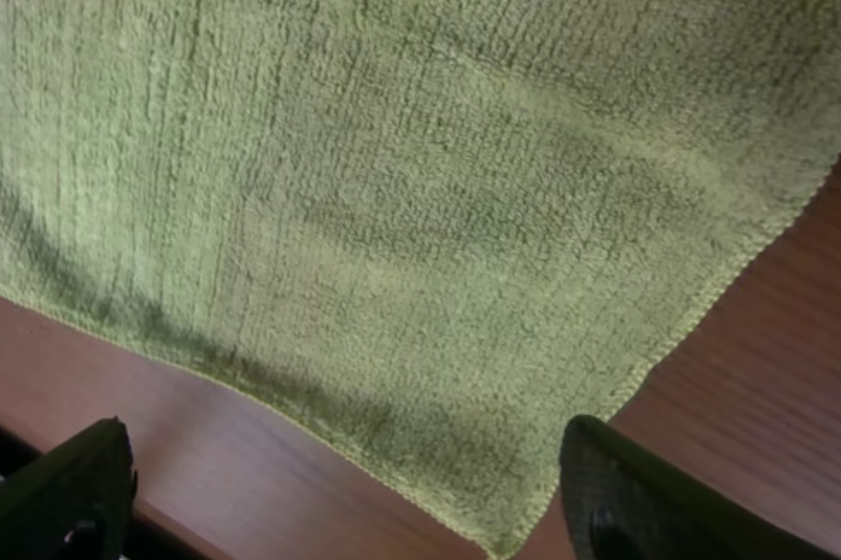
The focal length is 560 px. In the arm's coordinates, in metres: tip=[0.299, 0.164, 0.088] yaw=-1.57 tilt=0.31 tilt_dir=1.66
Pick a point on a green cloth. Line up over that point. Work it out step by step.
Green cloth: pixel (391, 178)
Spot straight below the gripper: (435, 232)
Gap right in the picture ≈ -0.015 m
Gap up in the picture ≈ 0.017 m
Picture right, in the arm's axes = (cos(yaw), sin(yaw)) = (cos(-1.57), sin(-1.57)) = (0.001, -1.000)
Picture up, in the arm's axes = (-sin(yaw), cos(yaw)) = (1.000, 0.001)
Move = gap right × picture right + gap up × picture up = -0.015 × (0.001, -1.000) + 0.017 × (1.000, 0.001) = (0.017, 0.015) m
Goal = tip + move = (0.299, 0.164) + (0.017, 0.015) = (0.316, 0.179) m
Length of the move = √(0.017² + 0.015²) = 0.023 m
Lined up before the move (within 0.02 m)? 0.023 ≥ 0.02, so no
